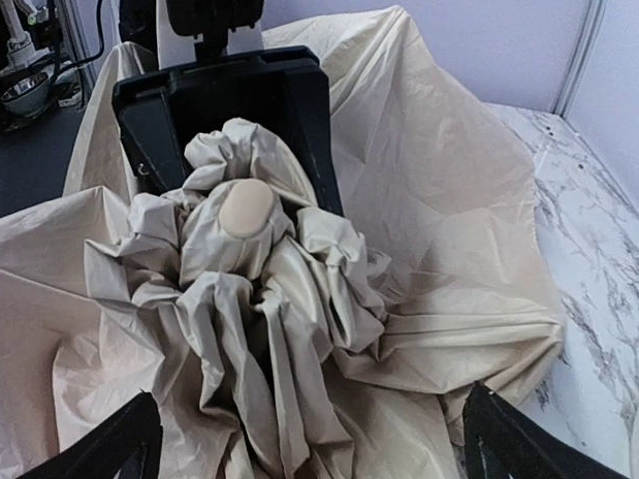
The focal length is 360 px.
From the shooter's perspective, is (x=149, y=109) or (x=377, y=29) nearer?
(x=149, y=109)

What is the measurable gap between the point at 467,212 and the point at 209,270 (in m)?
0.23

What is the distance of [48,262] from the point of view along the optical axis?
0.499ft

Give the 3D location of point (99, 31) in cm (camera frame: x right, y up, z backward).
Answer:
(-42.3, 40.4, -51.5)

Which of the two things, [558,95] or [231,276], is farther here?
[558,95]

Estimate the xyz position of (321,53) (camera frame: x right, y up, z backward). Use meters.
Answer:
(0.002, 0.136, -0.236)

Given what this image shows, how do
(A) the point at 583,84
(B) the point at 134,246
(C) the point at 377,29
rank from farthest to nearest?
(A) the point at 583,84 > (C) the point at 377,29 > (B) the point at 134,246

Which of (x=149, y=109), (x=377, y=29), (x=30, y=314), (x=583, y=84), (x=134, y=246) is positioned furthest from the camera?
(x=583, y=84)

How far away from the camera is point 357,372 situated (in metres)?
0.19

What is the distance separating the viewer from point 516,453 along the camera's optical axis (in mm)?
65

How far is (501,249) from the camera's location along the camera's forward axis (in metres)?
0.25

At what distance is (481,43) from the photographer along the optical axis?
567mm

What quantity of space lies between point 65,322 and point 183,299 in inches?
4.89

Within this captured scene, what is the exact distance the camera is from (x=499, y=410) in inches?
3.06

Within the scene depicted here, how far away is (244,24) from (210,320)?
0.11 metres

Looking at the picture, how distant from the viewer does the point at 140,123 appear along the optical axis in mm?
121

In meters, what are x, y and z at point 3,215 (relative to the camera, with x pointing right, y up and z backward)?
(-0.458, 0.035, -0.373)

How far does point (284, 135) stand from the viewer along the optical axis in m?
0.15

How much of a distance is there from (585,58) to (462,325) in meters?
0.73

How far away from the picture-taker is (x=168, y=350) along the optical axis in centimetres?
11.9

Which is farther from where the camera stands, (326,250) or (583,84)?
(583,84)

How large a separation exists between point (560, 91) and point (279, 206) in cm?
81.1

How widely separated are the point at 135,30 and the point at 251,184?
195 millimetres
